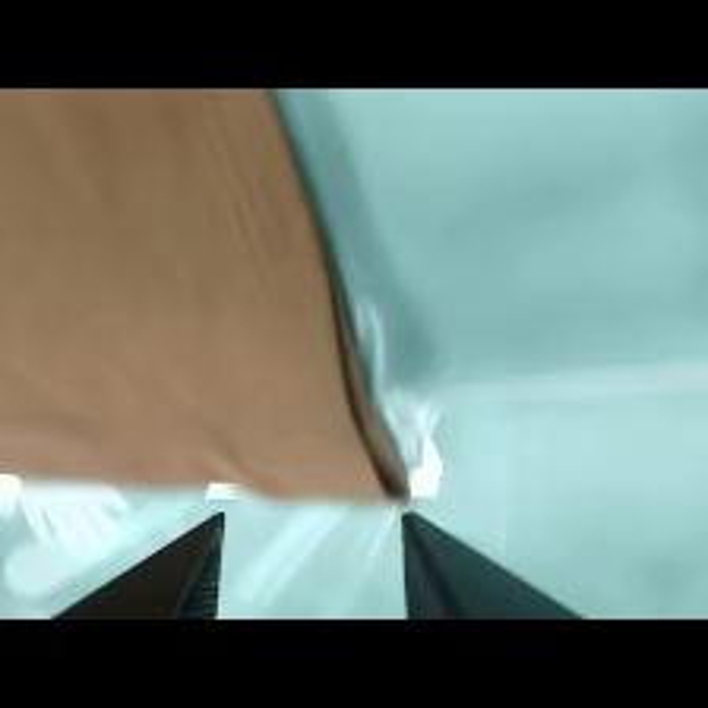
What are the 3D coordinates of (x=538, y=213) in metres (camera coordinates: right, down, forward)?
(0.048, -0.037, 0.151)

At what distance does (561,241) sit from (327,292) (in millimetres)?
62

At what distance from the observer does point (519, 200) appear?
15.1cm

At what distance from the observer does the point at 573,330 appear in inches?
6.39

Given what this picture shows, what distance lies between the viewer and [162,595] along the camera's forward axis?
0.140m

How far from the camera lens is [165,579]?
14.7 centimetres

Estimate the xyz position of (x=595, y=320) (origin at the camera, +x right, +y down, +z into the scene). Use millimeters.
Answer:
(63, -16, 158)

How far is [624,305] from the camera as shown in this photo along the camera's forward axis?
0.153 meters

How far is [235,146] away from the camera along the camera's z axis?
0.178 meters

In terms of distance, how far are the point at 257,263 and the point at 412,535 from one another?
3.25 inches

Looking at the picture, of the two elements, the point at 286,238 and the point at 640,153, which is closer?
the point at 640,153

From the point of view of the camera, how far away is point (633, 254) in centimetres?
14.6

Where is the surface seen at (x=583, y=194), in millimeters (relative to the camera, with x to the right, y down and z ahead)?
(55, -40, 144)

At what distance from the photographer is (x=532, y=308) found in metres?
0.164

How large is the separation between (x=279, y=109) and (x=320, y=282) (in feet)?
0.146

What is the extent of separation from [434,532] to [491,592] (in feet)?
0.119

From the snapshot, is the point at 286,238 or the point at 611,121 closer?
the point at 611,121

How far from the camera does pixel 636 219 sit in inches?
5.58

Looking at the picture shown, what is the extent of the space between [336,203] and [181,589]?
3.74 inches
